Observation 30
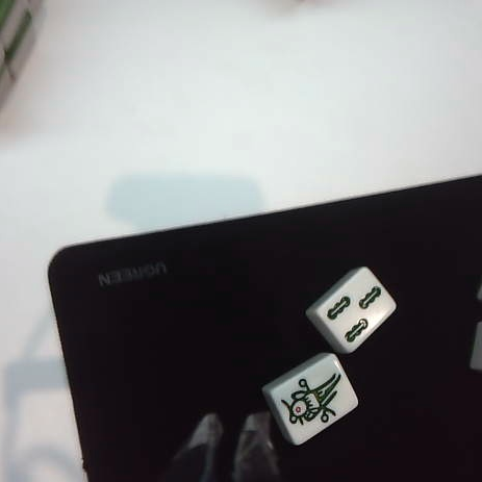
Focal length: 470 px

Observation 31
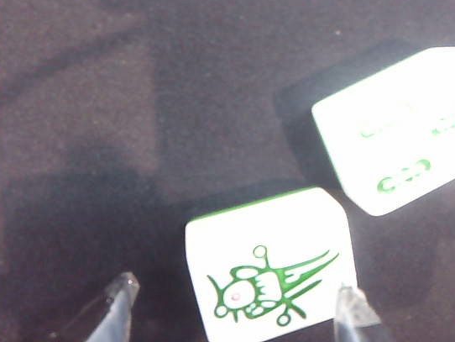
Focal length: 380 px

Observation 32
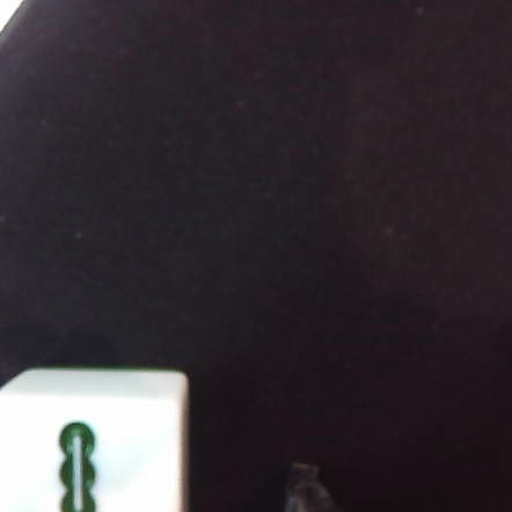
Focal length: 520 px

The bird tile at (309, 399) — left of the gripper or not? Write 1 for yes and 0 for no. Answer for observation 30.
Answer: 0
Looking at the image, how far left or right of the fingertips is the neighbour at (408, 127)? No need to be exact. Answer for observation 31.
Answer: About 5 centimetres right, I think.
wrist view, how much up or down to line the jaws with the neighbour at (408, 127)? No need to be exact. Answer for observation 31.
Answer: I'd say 3 centimetres up.
